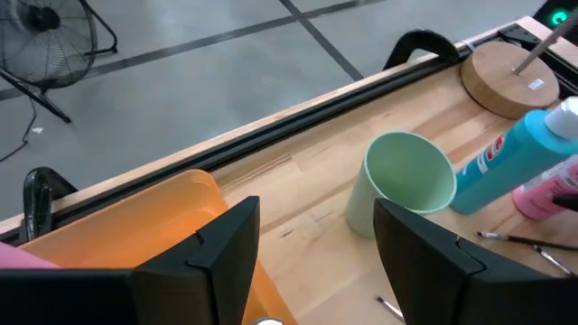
Identify the one closer to the camera: the spot at pixel 368,16 or the spot at pixel 300,114. -> the spot at pixel 300,114
Let me check the distance from the spot at pixel 452,33 to the spot at pixel 92,253. (Unit: metres) -> 2.51 m
please estimate depth for the spot at pixel 452,33
(Unit: metres) -> 2.11 m
Compared with the spot at pixel 125,149, is the spot at pixel 175,27 closer to the camera? Answer yes or no. -> no
Is the spot at pixel 386,126 nearer to the point the photo was taken from than the spot at pixel 92,253? Answer yes or no. -> no
